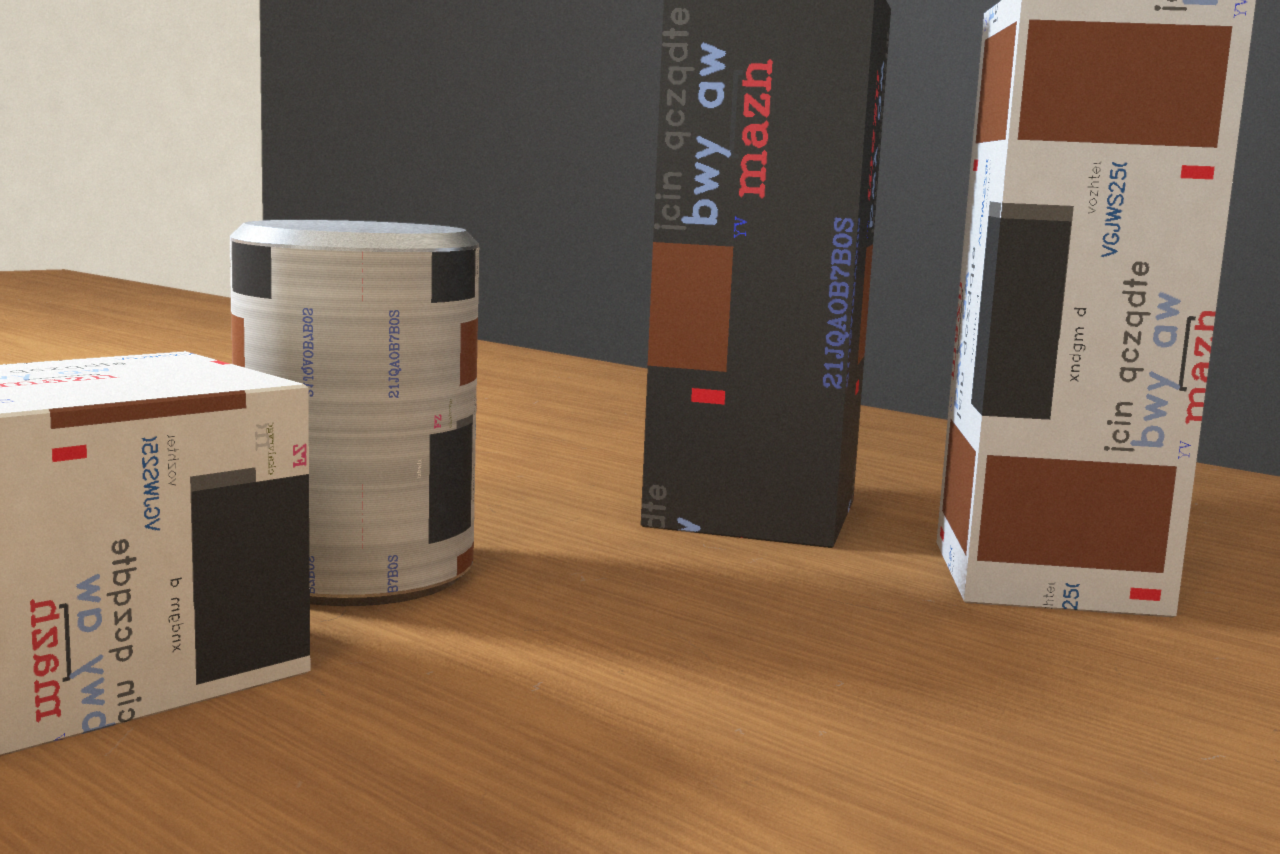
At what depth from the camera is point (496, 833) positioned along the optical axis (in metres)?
0.260

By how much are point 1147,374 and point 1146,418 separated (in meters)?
0.014

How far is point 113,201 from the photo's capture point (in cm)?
413.0

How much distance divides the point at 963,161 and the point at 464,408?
67.4 centimetres

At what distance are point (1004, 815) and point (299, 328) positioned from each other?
224 mm

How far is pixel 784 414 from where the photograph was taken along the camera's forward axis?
465 millimetres

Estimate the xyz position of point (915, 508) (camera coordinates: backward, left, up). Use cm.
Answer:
(-53.2, -11.2, -3.3)

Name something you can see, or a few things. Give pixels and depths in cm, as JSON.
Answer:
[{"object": "can", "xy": [371, 391], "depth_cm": 37.2}]

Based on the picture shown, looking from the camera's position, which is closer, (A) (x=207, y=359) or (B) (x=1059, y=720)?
(B) (x=1059, y=720)

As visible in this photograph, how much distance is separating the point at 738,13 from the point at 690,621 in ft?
0.679

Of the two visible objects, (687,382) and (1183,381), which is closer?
(1183,381)

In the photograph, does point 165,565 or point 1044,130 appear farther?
point 1044,130

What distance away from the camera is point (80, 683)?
0.961ft

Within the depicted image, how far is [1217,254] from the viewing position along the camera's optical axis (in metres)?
0.387

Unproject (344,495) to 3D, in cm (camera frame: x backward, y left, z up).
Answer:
(-37.7, 8.5, -2.0)

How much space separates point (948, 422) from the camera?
46.9cm

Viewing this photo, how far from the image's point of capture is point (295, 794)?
0.895 feet

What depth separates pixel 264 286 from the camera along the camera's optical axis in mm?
370
